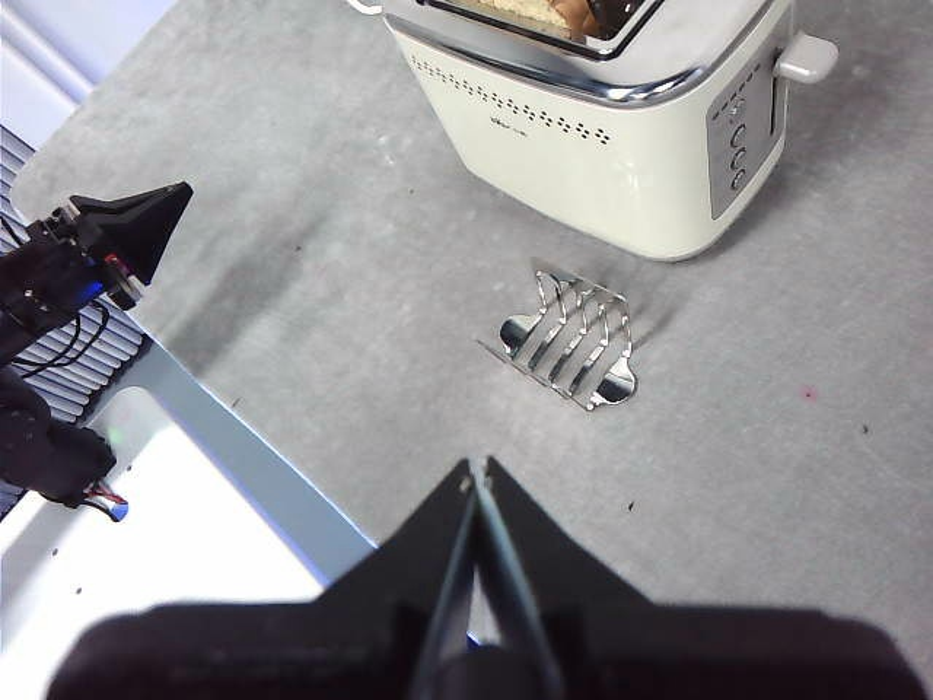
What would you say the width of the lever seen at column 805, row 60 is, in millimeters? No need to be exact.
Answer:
27
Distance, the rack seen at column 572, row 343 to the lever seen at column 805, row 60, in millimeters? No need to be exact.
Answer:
227
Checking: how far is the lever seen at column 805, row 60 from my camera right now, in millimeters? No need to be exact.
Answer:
361
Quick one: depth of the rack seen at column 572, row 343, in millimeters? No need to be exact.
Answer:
487
